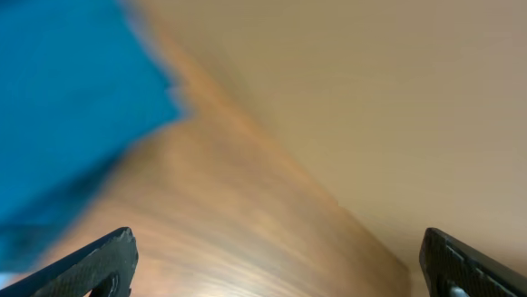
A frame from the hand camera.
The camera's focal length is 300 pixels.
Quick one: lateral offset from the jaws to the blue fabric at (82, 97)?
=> Left: 15.7cm
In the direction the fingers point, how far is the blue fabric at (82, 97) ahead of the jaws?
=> 15.1cm
